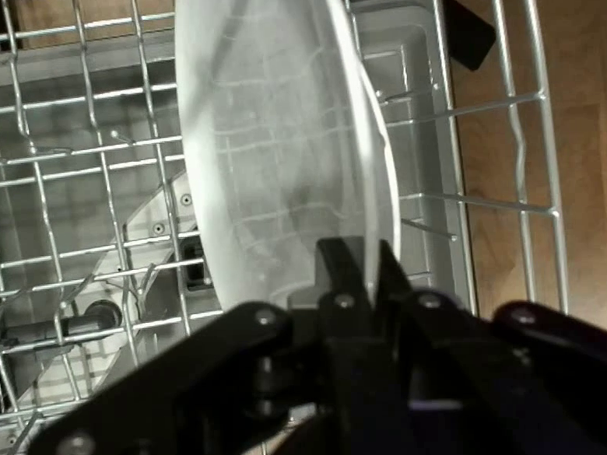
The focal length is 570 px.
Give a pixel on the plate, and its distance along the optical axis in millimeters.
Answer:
(268, 138), 226 millimeters

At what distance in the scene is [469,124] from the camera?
1.048 metres

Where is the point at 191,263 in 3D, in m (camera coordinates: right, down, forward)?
(-0.086, 0.027, 0.428)

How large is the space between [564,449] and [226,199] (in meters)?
0.207

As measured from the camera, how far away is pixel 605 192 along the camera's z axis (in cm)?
109.5

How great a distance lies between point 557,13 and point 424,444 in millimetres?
1129

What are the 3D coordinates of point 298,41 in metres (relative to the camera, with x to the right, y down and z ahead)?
(-0.002, -0.063, 0.194)

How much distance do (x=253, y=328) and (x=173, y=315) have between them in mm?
347

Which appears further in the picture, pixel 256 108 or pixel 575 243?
pixel 575 243

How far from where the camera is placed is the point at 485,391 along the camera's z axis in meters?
0.094

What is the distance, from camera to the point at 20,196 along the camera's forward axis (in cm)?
74.7

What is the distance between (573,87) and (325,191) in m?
1.019

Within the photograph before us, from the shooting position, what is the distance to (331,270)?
0.151m

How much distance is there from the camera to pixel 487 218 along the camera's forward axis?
1.092 m

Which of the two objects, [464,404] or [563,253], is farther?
[563,253]

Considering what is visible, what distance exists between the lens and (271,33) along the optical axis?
0.677ft

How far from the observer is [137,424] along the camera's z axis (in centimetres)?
8.9

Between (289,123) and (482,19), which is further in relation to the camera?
(482,19)
